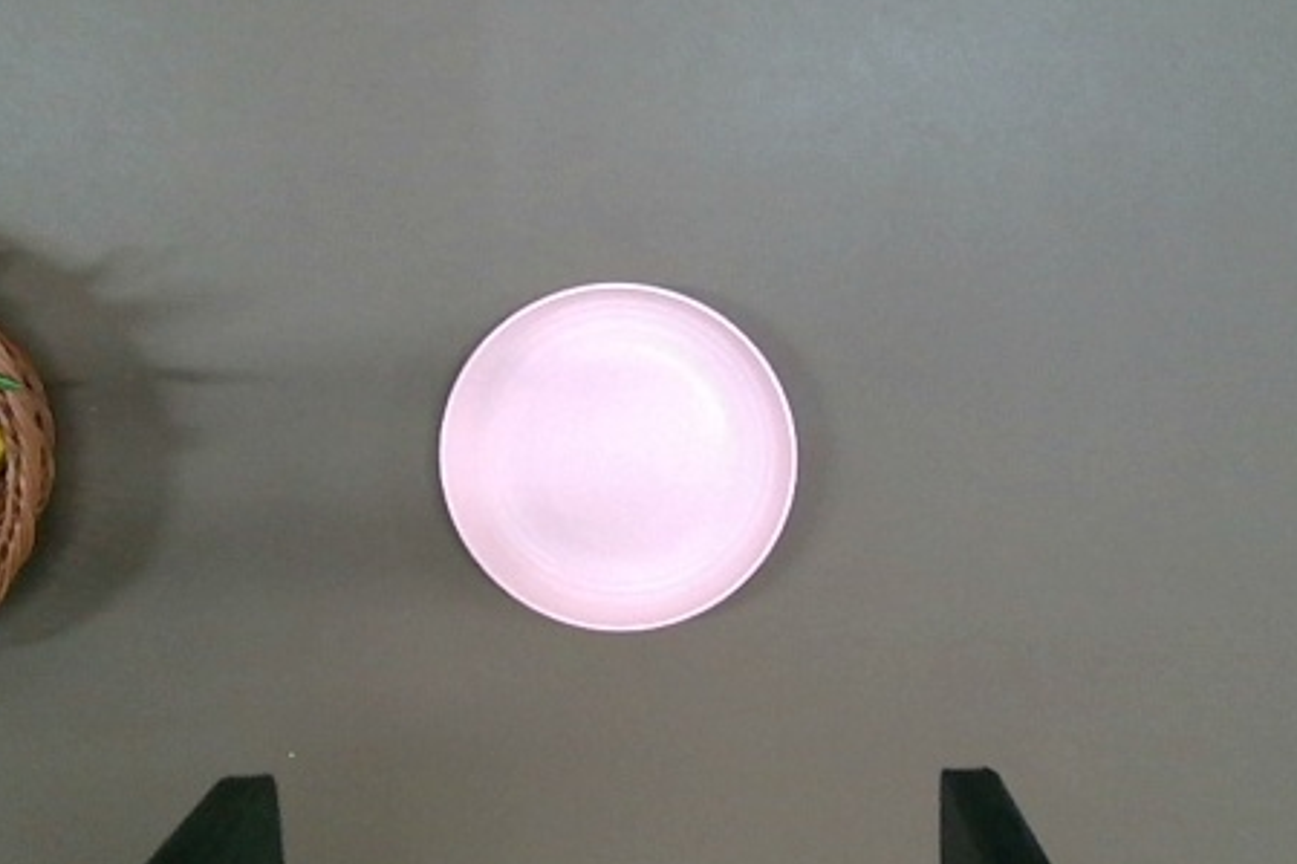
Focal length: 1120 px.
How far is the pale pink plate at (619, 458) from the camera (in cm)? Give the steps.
True size: about 19.9 cm
Opposite edges: (440, 458), (798, 458)
Apparent size = 798 - 440 = 358 px
Depth = focal length * true size / apparent size = 1120 * 19.9 / 358 = 62.3 cm
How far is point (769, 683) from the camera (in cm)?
66.2
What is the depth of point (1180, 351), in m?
0.63
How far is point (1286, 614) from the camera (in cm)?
65.1
